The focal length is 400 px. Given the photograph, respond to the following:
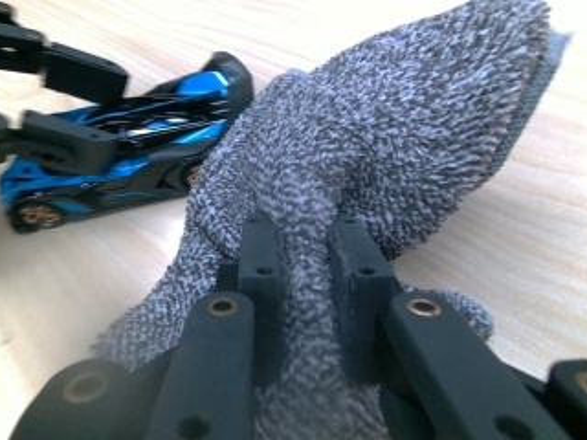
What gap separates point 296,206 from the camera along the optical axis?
0.317ft

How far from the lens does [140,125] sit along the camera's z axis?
0.627 feet

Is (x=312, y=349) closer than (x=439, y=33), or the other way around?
(x=312, y=349)

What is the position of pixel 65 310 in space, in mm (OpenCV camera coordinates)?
(-105, 42, 175)

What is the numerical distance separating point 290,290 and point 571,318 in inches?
4.39

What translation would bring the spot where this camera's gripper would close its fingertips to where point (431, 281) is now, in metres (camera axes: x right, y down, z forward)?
(0.053, 0.017, 0.045)

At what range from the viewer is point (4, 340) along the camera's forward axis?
17.1 cm

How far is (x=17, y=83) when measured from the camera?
0.982 ft

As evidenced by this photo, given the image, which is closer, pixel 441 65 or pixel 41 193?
pixel 441 65

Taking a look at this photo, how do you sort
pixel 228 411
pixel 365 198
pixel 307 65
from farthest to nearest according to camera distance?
1. pixel 307 65
2. pixel 365 198
3. pixel 228 411

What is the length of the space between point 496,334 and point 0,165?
0.287m

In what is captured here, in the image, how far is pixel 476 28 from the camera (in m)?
0.098

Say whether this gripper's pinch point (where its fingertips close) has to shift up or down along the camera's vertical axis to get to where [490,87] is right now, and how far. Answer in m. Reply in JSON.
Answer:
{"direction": "up", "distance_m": 0.037}

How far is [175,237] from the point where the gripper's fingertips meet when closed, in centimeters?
9.6

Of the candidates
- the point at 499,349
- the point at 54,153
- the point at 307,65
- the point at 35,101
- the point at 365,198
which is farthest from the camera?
the point at 35,101

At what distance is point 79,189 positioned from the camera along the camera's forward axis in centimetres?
18.6

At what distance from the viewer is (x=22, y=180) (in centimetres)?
18.8

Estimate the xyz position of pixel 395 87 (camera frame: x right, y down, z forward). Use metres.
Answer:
(0.026, -0.034, 0.105)

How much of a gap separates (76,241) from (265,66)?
0.153 metres

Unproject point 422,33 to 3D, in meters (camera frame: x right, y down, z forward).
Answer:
(0.035, -0.050, 0.110)

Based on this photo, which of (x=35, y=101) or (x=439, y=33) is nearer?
(x=439, y=33)

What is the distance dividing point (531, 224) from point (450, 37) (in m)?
0.096

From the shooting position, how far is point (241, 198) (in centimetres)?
11.1

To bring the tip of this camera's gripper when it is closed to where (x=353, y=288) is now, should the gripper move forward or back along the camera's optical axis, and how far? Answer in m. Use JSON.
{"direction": "back", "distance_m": 0.036}

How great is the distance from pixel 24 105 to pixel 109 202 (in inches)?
6.12

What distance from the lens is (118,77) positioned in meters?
0.203

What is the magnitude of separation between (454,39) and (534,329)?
10.2 cm
